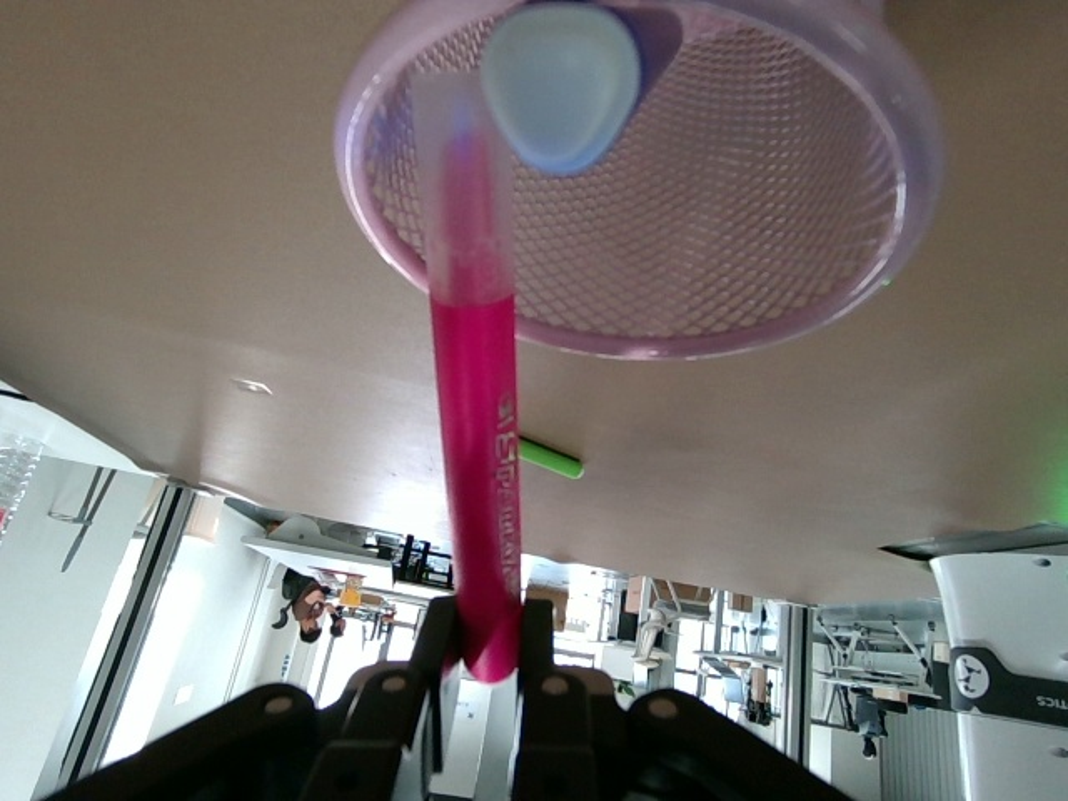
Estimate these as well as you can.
width across the purple pen at (478,401) = 1.3 cm.
depth reading for the magenta-pink pen at (478,436) = 11.1 cm.
